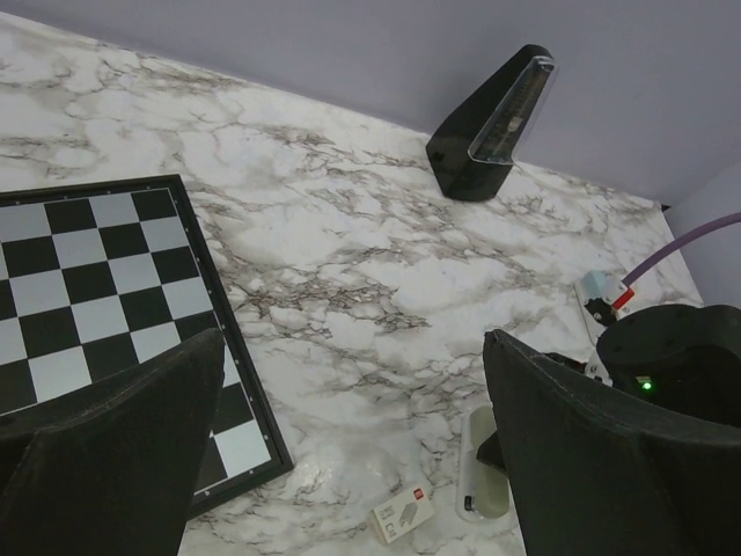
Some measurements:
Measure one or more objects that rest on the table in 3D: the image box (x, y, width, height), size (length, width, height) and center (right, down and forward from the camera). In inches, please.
small white box: [369, 485, 65, 61], [2.2, 1.2, 0.6], [1.1, 8.4, 15.9] in

